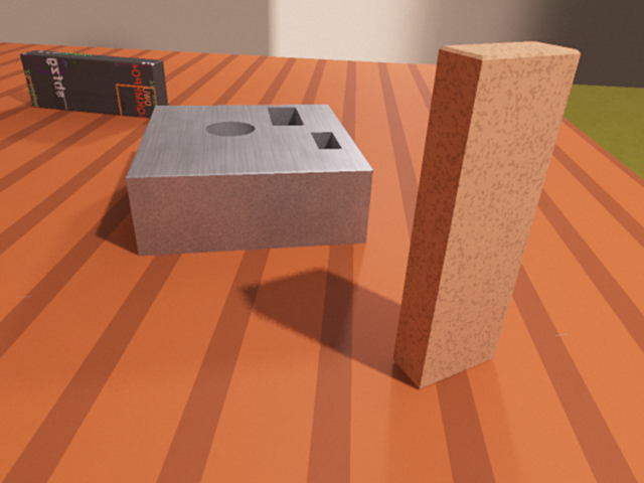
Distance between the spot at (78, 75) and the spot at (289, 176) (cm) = 28.1 cm
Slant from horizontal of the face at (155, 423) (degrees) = 0°
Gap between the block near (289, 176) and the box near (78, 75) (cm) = 10.6 cm
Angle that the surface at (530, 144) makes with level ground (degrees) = 90°
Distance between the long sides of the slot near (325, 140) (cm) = 1.2 cm
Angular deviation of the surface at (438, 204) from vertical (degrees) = 0°
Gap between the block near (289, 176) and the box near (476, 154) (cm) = 7.5 cm
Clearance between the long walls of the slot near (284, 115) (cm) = 1.8 cm
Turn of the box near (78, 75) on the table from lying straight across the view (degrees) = 10°
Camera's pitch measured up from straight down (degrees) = 60°
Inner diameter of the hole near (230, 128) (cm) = 2.7 cm
